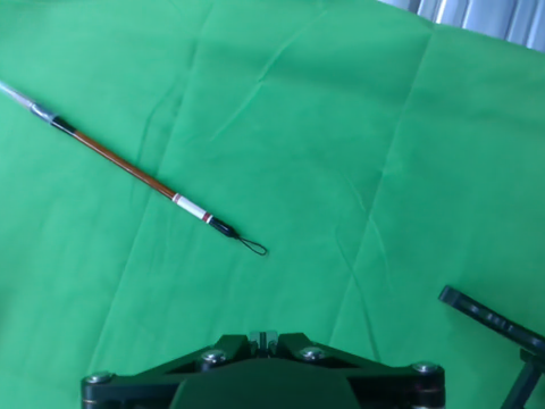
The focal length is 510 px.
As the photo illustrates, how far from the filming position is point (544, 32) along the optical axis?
0.437m

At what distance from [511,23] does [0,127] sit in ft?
1.441

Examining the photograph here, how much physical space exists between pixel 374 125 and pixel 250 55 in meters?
0.120

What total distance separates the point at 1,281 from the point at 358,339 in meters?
0.299

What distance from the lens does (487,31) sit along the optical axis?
0.436m

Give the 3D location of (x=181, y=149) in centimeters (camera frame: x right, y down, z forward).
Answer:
(-7.7, -4.6, 43.1)

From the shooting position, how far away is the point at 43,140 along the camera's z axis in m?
0.429

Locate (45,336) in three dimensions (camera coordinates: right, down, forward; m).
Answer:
(-0.186, 0.109, 0.425)

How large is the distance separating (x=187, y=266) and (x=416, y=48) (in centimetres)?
26.4

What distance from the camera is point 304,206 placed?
43.1cm

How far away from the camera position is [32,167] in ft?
1.407

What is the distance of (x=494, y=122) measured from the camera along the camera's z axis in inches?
16.94

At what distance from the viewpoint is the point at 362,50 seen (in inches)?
17.01

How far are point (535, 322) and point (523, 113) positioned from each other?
0.174m

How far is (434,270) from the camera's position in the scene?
0.429m

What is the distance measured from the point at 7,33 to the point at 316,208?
297 mm

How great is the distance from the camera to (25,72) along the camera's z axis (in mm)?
430

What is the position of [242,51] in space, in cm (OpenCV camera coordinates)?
(-2.5, -12.9, 43.3)
